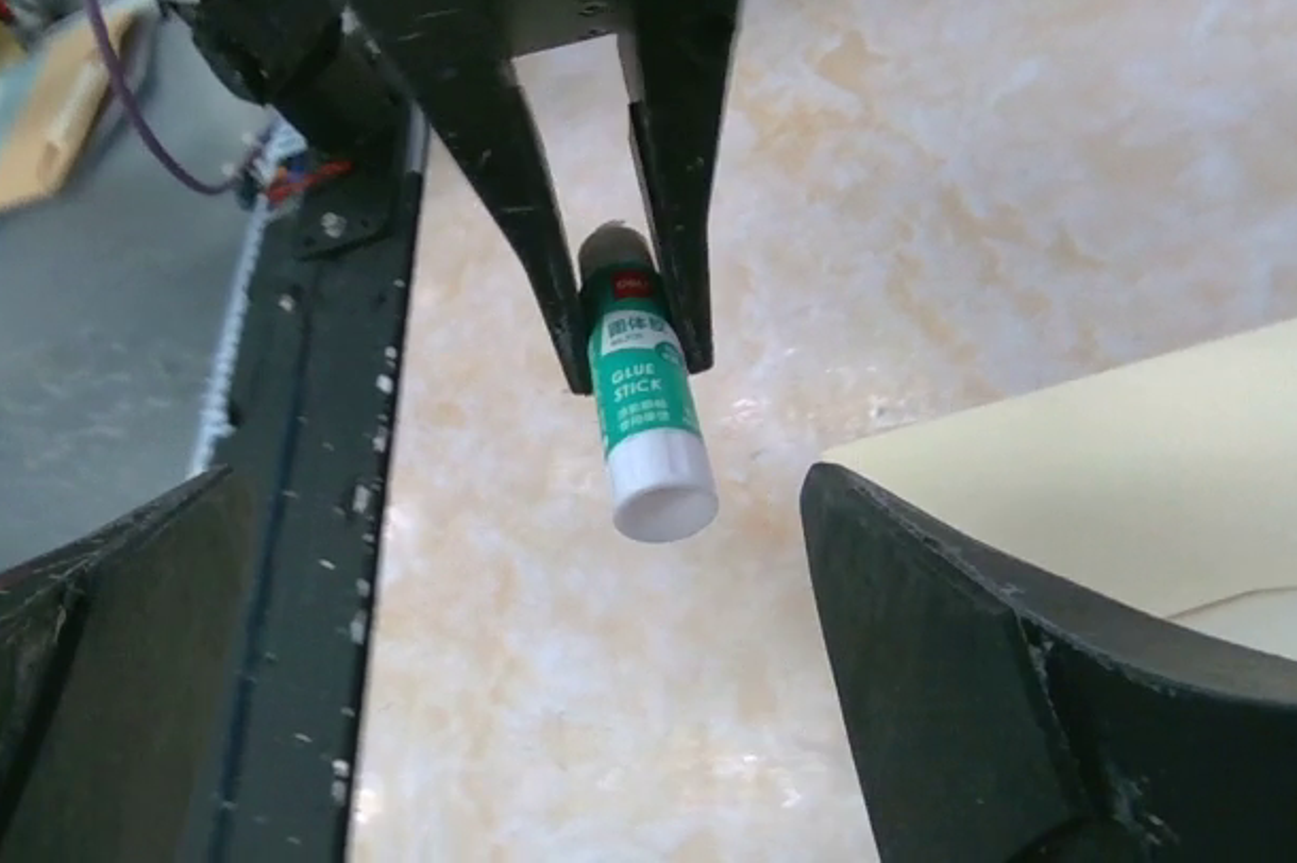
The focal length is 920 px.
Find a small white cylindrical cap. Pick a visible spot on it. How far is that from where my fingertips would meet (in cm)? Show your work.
Where the fingertips would meet: at (526, 486), depth ≈ 14.9 cm
Small white cylindrical cap: at (666, 500), depth ≈ 16.3 cm
Ahead = object depth − fingertip depth = 16.3 − 14.9 = 1.4 cm
Right of the fingertips ≈ 2.4 cm
Down from the fingertips ≈ 0.5 cm
Total distance = √(ahead² + right² + down²) = √(1.4² + 2.4² + 0.5²) = 2.8 cm
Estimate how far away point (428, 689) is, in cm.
38.0
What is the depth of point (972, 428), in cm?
32.9
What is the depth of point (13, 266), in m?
0.720
